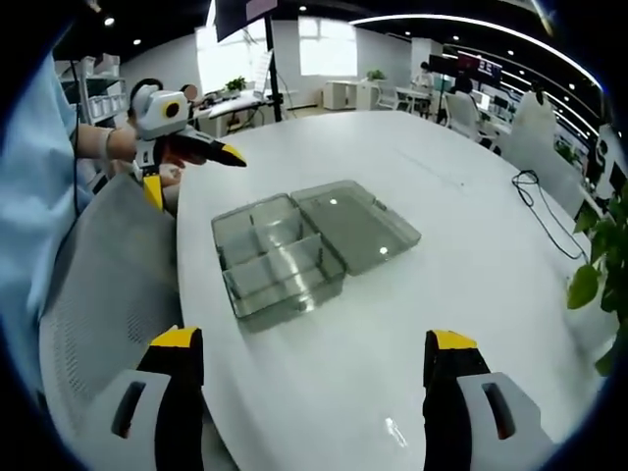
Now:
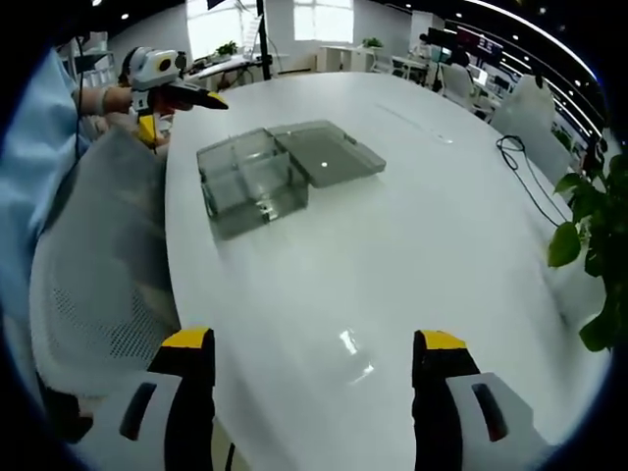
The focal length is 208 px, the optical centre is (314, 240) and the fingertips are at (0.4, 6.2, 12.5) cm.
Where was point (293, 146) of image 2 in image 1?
[320, 217]
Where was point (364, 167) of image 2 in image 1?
[399, 241]
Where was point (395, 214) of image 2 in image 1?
[432, 292]
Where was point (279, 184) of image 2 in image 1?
[307, 263]
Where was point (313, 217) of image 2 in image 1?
[348, 304]
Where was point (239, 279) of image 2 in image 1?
[274, 378]
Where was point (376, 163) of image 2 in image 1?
[411, 237]
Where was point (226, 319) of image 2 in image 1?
[262, 421]
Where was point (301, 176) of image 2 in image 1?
[337, 262]
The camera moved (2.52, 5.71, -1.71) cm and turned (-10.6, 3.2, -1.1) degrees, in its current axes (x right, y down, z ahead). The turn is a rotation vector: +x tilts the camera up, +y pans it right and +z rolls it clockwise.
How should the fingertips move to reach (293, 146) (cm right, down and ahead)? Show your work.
Same point in image 1: (320, 217)
Lens distortion: too large to triangulate
Estimated depth ≈ 28.7 cm
Right of the camera ≈ -3.1 cm
Down from the camera ≈ -14.0 cm
From the fingertips = (right, down, depth) − fingertips = (-3.1, -14.0, 28.7) − (0.4, 6.2, 12.5) = (-3.5, -20.2, 16.2) cm
Between the fingers? no
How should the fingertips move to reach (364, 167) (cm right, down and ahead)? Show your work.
Same point in image 1: (399, 241)
Lens distortion: too large to triangulate
Estimated depth ≈ 26.2 cm
Right of the camera ≈ 6.7 cm
Down from the camera ≈ -9.8 cm
From the fingertips = (right, down, depth) − fingertips = (6.7, -9.8, 26.2) − (0.4, 6.2, 12.5) = (6.3, -16.0, 13.7) cm
Between the fingers? no
